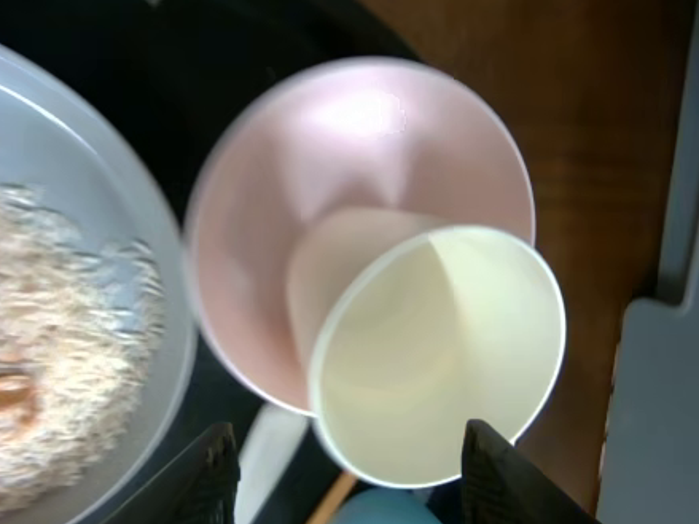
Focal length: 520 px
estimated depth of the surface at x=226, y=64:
18.6 cm
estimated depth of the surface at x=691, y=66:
24.2 cm
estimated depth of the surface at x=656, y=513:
26.8 cm
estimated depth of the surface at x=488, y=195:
18.7 cm
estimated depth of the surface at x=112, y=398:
19.8 cm
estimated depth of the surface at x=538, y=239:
24.8 cm
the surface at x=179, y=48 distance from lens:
18.0 cm
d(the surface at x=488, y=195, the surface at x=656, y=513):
21.0 cm
